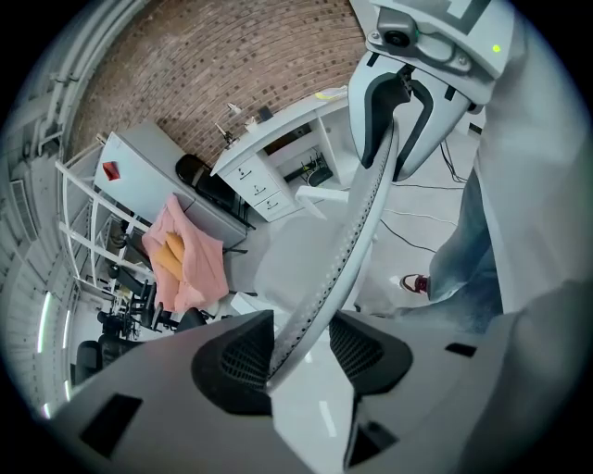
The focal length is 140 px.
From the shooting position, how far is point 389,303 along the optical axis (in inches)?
26.60

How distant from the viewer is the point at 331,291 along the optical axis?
0.084 meters

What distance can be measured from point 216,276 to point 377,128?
1131mm

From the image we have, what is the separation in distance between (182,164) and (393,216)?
1735 mm

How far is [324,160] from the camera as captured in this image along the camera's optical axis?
4.614 feet

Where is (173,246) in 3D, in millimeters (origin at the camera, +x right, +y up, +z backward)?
(-965, -63, -870)

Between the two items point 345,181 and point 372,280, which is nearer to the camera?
point 372,280

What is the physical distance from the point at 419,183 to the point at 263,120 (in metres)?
1.463

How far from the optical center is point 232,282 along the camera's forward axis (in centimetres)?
129.6

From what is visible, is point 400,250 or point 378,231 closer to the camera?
point 400,250

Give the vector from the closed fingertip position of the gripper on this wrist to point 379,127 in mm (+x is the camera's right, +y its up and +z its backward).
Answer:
(68, 158, 10)

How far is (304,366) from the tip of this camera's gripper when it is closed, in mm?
961

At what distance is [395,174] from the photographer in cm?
10.5

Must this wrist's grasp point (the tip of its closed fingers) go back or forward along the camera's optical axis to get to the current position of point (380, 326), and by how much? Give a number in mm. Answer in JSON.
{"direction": "back", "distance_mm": 52}

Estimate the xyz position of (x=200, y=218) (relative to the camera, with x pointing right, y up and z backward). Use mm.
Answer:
(-879, 177, -1100)

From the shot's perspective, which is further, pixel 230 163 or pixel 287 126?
pixel 230 163

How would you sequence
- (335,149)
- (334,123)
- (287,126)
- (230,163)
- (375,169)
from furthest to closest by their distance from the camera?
(335,149) > (334,123) > (230,163) > (287,126) > (375,169)

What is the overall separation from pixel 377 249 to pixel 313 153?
120.6cm

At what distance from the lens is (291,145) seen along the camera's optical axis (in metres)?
1.245

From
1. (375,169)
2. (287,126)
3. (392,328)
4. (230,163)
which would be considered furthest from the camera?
(230,163)

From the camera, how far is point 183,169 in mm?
898

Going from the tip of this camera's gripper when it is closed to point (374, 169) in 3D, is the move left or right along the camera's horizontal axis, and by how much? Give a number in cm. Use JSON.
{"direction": "right", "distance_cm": 5.8}

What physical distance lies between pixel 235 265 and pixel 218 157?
3.836ft

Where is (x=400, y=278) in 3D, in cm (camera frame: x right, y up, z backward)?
(61.1, -23.8, -71.1)

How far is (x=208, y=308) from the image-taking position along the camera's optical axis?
4.119ft

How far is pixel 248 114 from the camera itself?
3.320 feet

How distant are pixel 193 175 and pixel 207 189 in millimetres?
177
